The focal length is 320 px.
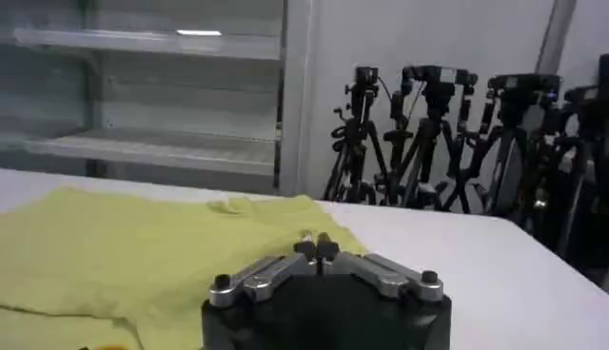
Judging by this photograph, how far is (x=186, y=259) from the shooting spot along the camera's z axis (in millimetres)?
365

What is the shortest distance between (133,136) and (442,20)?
4.617 feet

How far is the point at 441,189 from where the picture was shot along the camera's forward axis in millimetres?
1212

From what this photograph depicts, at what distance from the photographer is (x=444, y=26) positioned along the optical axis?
1385mm

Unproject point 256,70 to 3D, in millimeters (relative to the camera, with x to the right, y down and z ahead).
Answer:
(-215, -457, 1307)

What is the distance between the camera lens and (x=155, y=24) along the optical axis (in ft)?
4.342

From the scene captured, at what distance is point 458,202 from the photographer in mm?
1293

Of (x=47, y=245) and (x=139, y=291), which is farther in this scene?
(x=47, y=245)

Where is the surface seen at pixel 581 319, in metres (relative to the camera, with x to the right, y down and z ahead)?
(0.278, 0.140, 0.317)

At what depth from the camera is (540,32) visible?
1366 millimetres

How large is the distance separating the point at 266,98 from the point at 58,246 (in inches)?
41.77

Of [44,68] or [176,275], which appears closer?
[176,275]

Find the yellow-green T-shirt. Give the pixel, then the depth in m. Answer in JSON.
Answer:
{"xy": [124, 257], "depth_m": 0.358}

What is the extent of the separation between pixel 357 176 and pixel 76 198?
74.6 centimetres

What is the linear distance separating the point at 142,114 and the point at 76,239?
1174 mm

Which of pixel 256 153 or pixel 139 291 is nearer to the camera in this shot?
pixel 139 291

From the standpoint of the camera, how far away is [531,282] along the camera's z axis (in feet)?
1.227

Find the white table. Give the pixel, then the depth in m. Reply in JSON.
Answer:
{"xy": [475, 257], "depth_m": 0.425}

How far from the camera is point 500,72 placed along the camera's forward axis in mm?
1430
